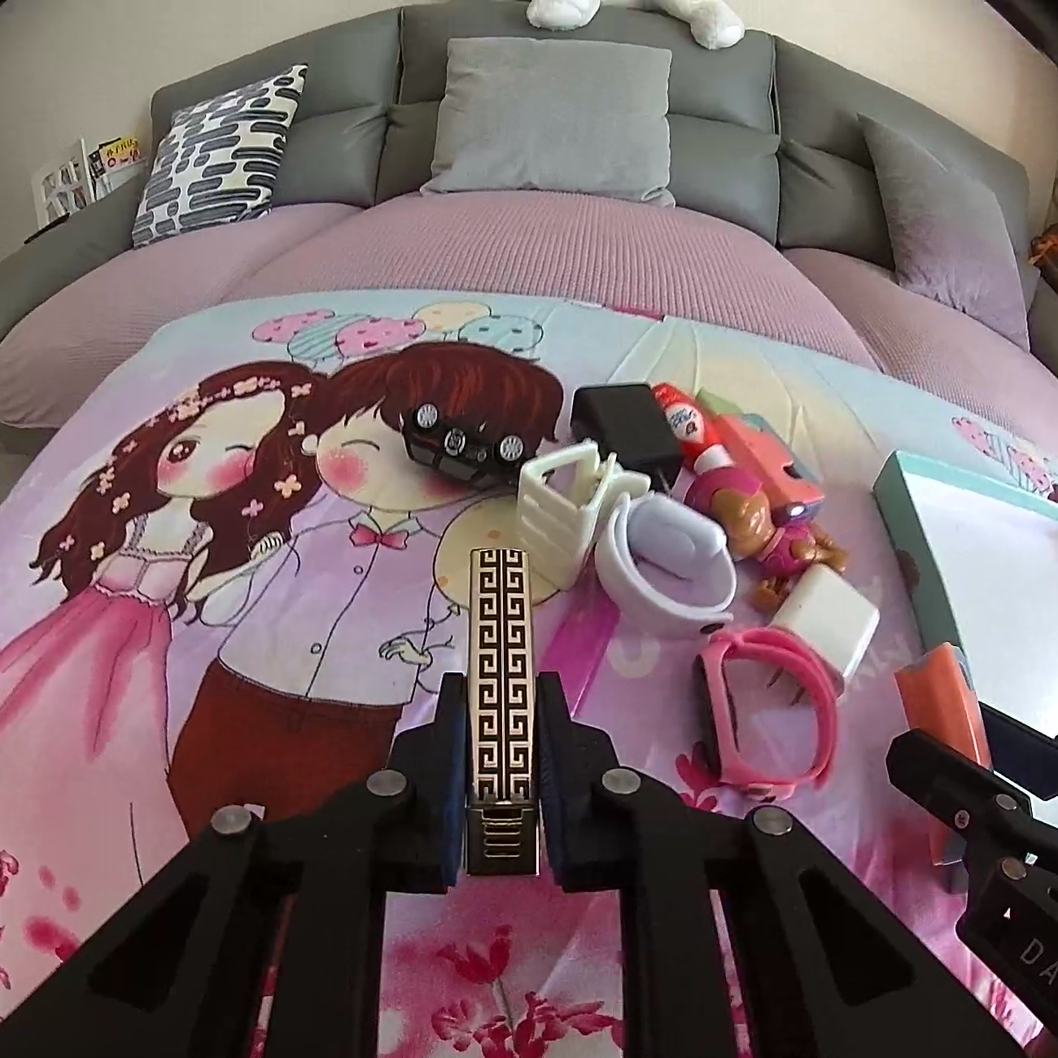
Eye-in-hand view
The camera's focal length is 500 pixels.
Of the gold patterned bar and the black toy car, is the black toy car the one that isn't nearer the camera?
Yes.
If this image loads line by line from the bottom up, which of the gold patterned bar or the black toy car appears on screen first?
The gold patterned bar.
